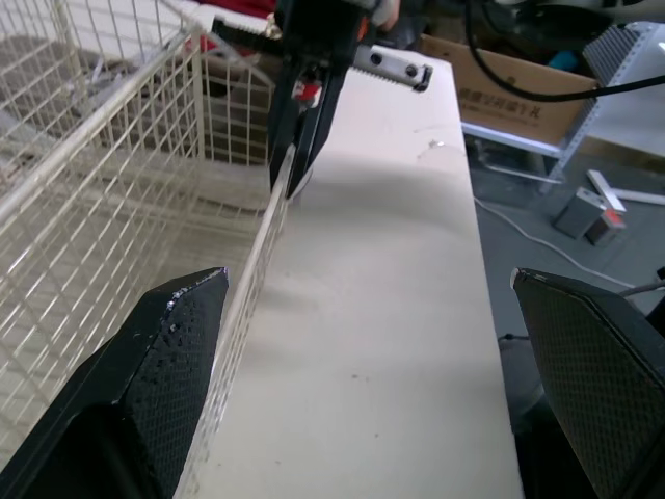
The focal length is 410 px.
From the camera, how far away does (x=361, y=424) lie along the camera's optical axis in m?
0.227

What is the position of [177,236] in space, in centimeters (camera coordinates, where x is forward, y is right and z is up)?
(29.0, -11.1, 0.9)

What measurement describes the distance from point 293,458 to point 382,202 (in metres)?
0.228

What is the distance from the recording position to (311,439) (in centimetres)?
21.7

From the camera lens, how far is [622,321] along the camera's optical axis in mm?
67

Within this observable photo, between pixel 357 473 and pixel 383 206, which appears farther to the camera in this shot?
pixel 383 206

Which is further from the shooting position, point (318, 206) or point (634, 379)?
point (318, 206)

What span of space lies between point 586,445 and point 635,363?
0.072 ft

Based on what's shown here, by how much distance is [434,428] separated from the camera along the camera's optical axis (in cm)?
23.3

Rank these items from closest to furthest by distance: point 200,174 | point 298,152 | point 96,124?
point 96,124
point 298,152
point 200,174

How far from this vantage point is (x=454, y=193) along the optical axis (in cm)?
39.8

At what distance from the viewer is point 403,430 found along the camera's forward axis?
0.229 meters

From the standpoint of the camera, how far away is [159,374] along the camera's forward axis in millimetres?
63

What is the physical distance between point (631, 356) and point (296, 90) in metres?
0.184

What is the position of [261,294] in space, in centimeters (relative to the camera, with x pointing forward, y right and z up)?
(27.4, -4.9, -3.0)

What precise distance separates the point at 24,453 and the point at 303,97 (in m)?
0.187

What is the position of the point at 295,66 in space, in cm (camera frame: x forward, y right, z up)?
(20.6, -1.9, 9.3)

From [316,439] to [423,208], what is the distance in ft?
0.746

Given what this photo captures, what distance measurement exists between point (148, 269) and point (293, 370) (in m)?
0.117

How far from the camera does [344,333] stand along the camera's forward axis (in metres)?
0.267

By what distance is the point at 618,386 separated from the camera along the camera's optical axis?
64mm

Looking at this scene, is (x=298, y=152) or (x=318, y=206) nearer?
(x=298, y=152)

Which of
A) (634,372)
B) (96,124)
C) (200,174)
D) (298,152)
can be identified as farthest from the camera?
(200,174)
